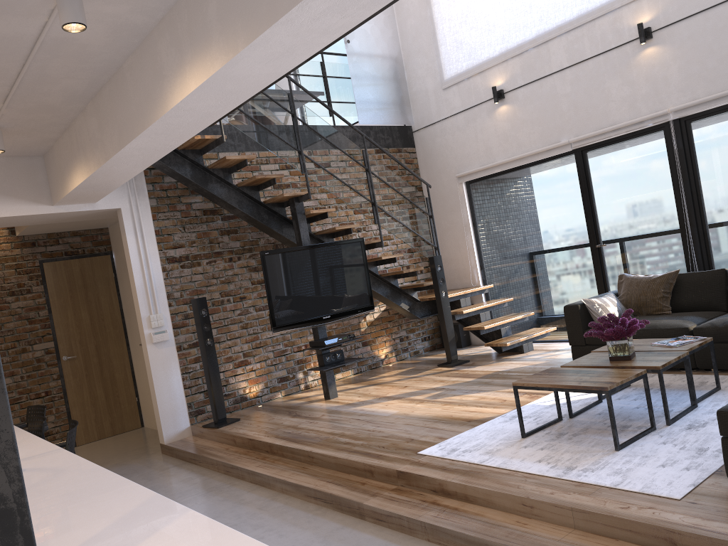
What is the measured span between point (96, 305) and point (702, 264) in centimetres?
642

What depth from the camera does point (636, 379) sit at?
3.52 m

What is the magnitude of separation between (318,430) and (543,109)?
13.7 ft

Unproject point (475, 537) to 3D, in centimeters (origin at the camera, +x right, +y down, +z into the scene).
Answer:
(51, 117, 289)

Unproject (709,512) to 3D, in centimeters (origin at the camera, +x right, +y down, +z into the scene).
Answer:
(138, 92, 252)

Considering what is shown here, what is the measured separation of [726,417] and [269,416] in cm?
408

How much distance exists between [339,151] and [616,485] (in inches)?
169

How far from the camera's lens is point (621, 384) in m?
3.43

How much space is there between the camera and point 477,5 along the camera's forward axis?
721cm

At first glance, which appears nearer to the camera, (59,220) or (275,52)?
(275,52)

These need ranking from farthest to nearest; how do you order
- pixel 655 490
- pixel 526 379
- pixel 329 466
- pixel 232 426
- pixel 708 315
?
pixel 232 426 > pixel 708 315 > pixel 329 466 > pixel 526 379 > pixel 655 490

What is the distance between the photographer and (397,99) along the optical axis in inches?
320

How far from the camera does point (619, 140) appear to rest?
6.23 metres

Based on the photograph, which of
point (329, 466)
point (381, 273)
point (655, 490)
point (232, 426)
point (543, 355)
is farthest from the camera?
point (381, 273)

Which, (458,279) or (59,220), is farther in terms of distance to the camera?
(458,279)

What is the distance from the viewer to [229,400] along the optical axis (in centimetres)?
637

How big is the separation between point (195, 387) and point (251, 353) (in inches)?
26.9

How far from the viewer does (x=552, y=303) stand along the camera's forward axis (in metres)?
7.12

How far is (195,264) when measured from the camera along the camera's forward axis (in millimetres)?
6286

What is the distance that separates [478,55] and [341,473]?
206 inches

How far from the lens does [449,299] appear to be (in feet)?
23.9

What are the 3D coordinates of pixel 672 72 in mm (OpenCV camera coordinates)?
(2788, -1894, 5690)

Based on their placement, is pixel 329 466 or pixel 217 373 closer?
pixel 329 466
